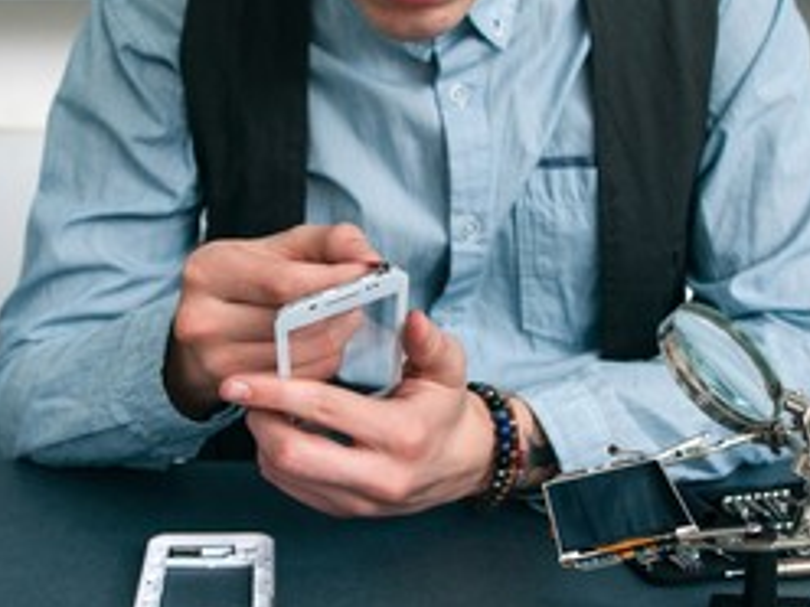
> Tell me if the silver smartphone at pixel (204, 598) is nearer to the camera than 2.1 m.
yes
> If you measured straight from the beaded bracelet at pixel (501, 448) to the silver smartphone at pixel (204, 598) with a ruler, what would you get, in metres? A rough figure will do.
0.2
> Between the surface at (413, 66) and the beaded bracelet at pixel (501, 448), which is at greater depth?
surface at (413, 66)
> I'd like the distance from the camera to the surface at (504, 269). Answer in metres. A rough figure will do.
1.3
